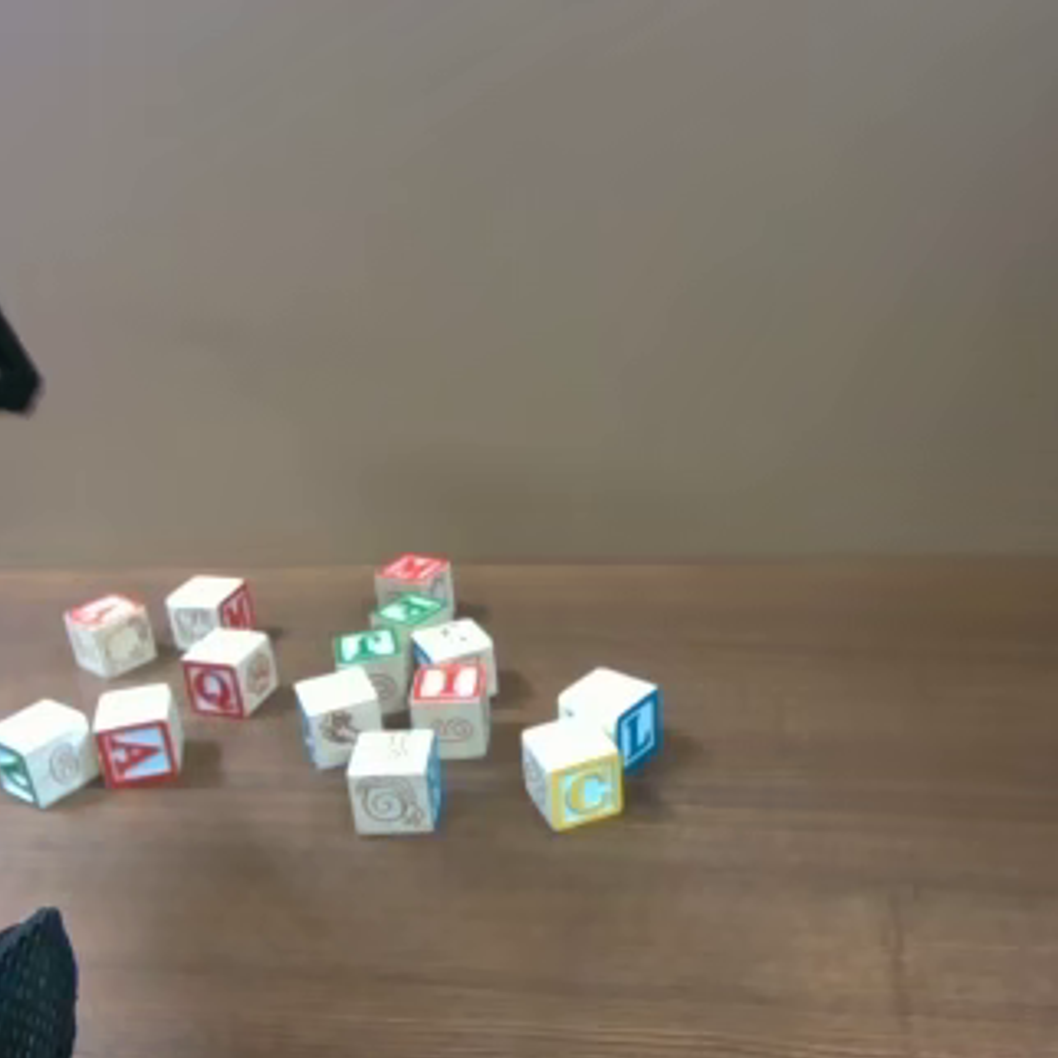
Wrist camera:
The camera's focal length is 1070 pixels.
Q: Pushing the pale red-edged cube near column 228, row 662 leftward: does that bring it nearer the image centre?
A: No
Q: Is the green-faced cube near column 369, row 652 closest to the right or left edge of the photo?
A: Left
